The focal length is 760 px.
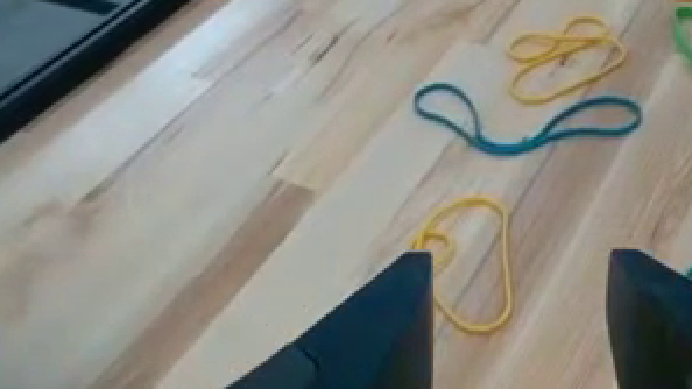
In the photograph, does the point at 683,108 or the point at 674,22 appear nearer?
the point at 683,108

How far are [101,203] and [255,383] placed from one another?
15.43 inches

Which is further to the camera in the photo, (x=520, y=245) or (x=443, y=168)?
(x=443, y=168)

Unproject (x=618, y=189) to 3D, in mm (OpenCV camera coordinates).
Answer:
(134, -2, 358)

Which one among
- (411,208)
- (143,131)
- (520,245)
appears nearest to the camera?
(520,245)

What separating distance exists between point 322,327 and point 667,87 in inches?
14.74

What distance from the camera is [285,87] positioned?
48.3 cm

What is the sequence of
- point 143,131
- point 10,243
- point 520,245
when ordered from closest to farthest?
point 520,245 → point 10,243 → point 143,131

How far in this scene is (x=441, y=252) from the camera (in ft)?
1.17

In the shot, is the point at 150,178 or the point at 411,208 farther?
the point at 150,178

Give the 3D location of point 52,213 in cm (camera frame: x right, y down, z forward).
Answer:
(-16.0, 0.9, 44.6)

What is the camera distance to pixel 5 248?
17.07 inches

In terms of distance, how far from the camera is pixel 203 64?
525 mm

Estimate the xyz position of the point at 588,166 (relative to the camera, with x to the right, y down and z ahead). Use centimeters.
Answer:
(12.4, -1.4, 37.3)

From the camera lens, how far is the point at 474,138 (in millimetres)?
408

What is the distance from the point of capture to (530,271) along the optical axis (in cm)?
33.7

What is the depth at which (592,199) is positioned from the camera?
357 millimetres

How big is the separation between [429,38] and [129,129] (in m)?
0.20

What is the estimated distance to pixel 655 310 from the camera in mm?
82

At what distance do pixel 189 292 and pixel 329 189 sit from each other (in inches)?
3.42

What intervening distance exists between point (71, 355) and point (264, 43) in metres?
0.25

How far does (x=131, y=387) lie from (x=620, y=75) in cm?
30.1

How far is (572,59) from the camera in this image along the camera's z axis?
1.440ft
